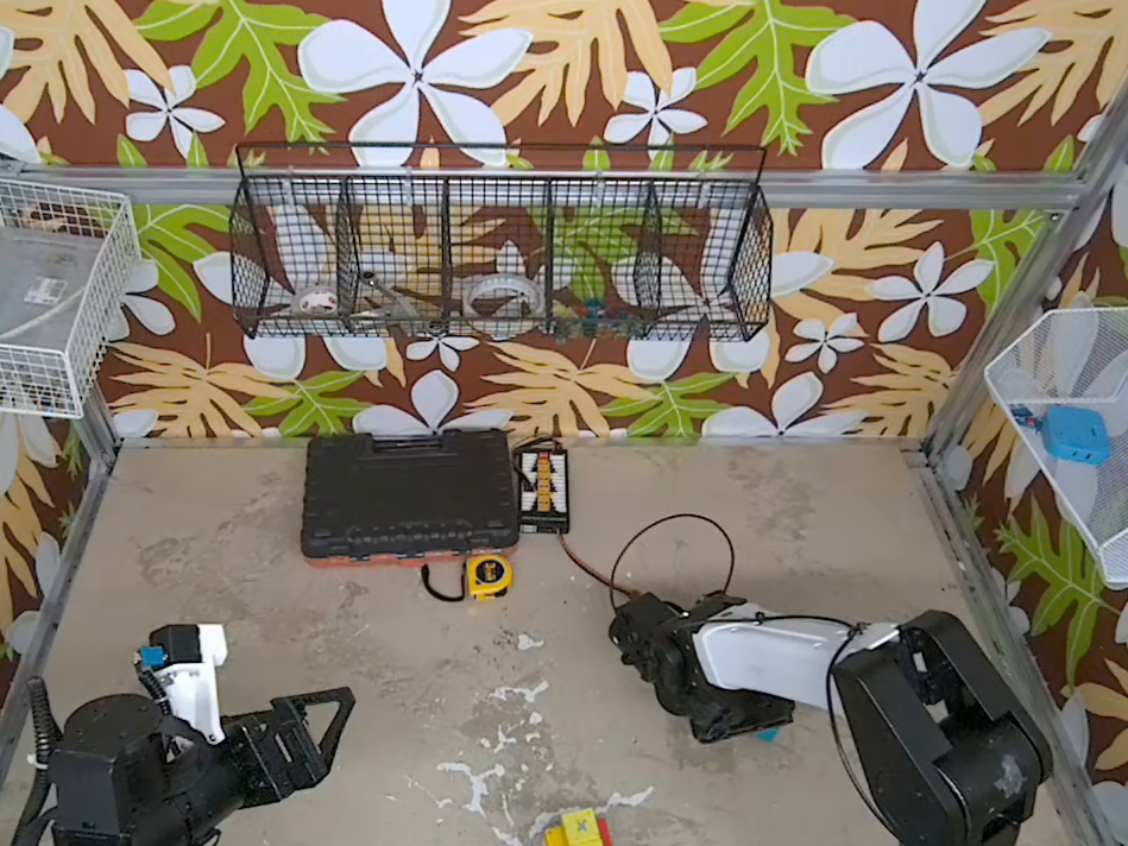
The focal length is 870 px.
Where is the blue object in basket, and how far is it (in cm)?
(1071, 434), 87.0 cm
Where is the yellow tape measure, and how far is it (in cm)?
(490, 574), 105.7 cm
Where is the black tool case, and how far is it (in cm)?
(411, 494), 113.3 cm
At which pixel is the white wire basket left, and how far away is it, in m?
(18, 288), 0.879 m
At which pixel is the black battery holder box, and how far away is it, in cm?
(543, 474), 116.8 cm
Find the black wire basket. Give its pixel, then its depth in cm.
(628, 241), 98.2 cm
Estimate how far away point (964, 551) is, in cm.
114.8
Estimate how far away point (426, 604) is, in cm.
106.2
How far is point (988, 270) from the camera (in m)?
1.05
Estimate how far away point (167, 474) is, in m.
1.21
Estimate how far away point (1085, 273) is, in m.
0.98
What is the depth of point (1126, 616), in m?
0.91
